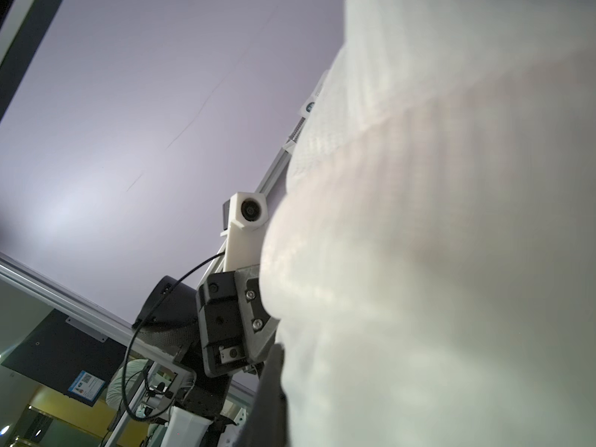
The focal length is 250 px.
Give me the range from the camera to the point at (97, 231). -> 55.9 cm
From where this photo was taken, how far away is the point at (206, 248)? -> 60.5 cm
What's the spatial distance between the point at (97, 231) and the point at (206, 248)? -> 25.0 cm
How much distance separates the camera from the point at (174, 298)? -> 24.8 cm
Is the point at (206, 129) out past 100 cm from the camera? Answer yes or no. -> no
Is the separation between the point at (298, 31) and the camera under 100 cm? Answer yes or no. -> yes
